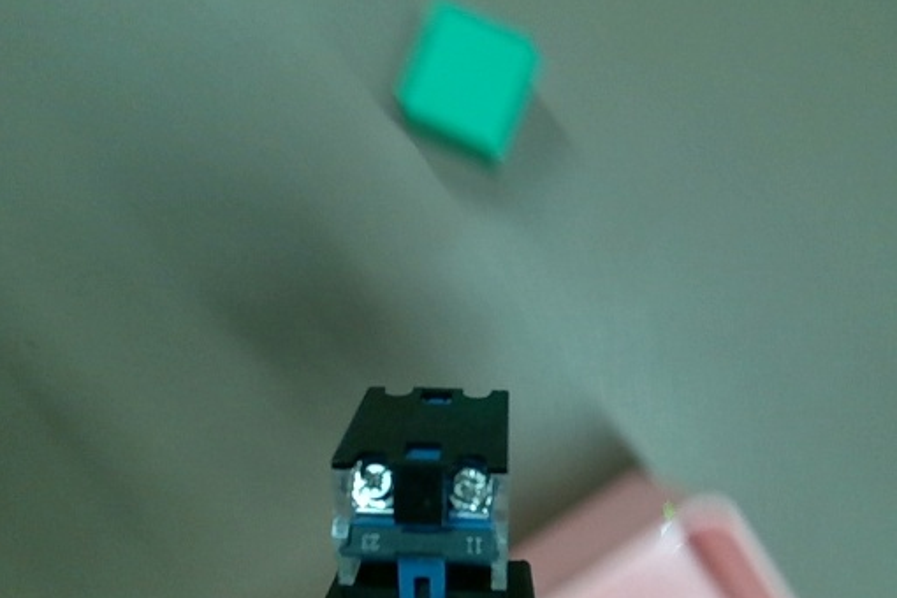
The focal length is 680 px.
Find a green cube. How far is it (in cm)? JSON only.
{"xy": [463, 88], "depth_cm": 29.9}
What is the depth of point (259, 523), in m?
0.362
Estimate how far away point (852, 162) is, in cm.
35.2
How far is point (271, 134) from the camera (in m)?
0.347
